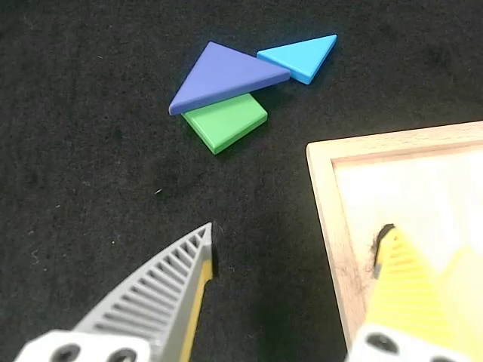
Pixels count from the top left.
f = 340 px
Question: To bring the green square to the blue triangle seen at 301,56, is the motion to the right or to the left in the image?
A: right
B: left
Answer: A

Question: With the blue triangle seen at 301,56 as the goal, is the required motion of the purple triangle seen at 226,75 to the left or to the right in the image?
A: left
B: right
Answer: B

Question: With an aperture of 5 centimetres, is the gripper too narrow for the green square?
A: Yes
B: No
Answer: B

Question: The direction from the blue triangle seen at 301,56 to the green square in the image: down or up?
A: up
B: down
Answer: B

